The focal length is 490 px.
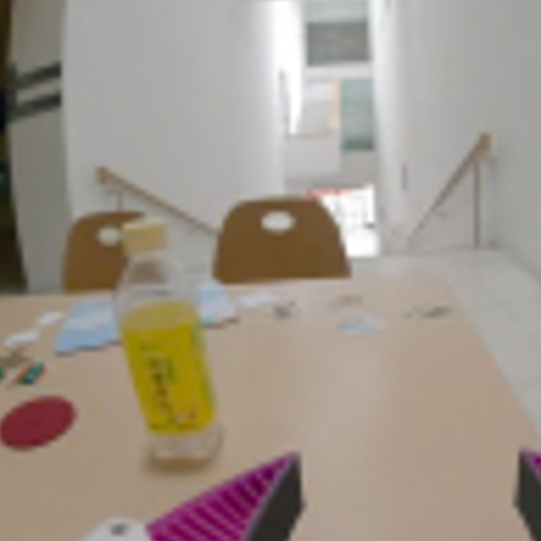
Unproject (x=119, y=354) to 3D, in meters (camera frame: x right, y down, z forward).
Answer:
(-0.184, 0.096, 0.559)

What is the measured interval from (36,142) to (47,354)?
142.41 inches

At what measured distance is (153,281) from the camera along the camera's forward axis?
326 mm

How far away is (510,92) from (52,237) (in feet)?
11.820

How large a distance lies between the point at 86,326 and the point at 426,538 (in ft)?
1.834

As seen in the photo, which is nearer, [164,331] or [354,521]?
[354,521]

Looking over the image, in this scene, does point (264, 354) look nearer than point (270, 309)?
Yes

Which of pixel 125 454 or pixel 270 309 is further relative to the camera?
pixel 270 309

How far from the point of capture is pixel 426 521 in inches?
9.62

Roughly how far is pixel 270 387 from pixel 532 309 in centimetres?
242.5

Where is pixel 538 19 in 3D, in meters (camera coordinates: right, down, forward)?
(1.405, -1.454, 2.186)

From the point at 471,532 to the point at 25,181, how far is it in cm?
421.6

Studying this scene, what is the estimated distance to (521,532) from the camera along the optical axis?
0.708 ft

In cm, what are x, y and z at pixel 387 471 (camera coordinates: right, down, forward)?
(7.2, 13.3, 29.7)

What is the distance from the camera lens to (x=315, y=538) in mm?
248

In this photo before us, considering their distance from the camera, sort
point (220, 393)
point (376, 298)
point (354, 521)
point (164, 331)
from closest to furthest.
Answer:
point (354, 521), point (164, 331), point (220, 393), point (376, 298)

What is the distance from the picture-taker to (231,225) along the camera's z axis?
1.318 m

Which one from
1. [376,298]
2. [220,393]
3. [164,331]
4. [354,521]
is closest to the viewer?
[354,521]

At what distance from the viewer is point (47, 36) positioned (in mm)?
3311

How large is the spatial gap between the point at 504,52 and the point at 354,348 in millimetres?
3058

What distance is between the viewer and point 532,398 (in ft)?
5.165

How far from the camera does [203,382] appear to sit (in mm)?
340

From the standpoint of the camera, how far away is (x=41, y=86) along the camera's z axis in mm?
3433
